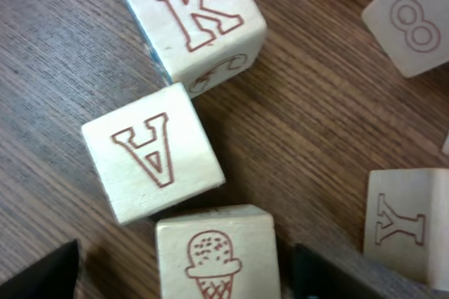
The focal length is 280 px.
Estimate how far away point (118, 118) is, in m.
0.075
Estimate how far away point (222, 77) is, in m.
0.096
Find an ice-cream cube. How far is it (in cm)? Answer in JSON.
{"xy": [218, 258], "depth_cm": 7.1}
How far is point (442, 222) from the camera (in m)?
0.071
